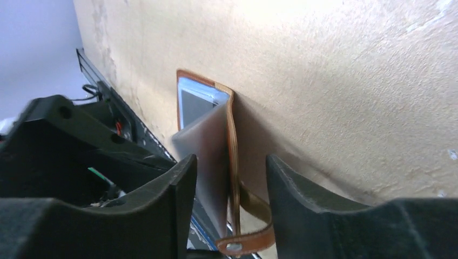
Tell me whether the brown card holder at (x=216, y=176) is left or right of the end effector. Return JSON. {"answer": "left"}
